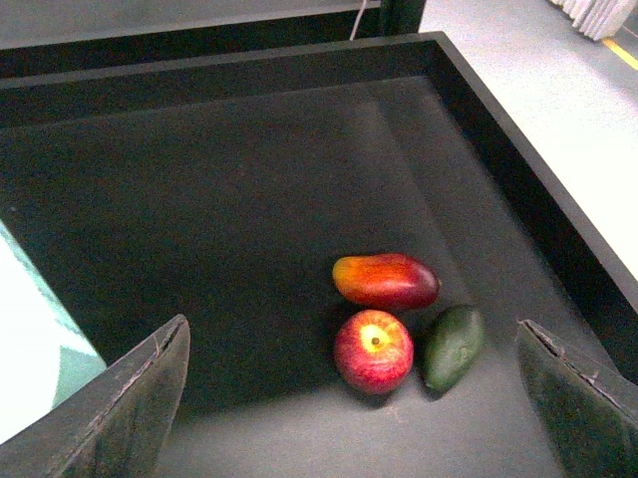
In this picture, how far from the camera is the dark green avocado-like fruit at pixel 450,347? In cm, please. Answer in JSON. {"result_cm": 40.6}
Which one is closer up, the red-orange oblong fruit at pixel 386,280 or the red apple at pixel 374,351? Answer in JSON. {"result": "red apple"}
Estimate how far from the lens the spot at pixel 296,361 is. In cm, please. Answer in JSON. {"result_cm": 43.6}
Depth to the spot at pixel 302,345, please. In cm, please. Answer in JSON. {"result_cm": 44.7}
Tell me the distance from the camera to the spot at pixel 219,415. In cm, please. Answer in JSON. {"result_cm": 40.3}
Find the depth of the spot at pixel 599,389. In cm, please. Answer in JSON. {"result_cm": 7.3}
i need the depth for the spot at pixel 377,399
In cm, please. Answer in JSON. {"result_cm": 41.5}
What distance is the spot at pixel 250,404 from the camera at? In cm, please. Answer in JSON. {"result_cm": 41.0}
